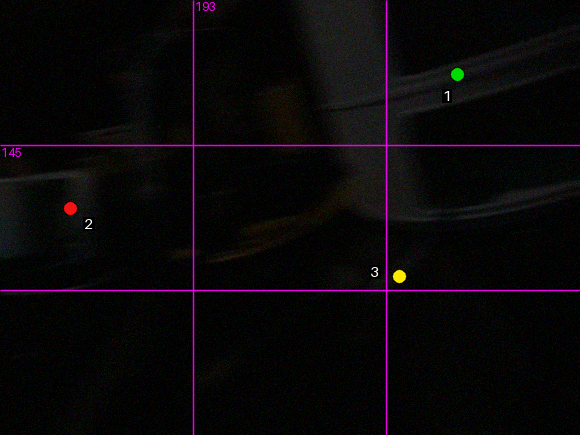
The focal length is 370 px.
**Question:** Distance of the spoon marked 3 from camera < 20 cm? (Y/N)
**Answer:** N.

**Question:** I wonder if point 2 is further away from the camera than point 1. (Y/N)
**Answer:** N.

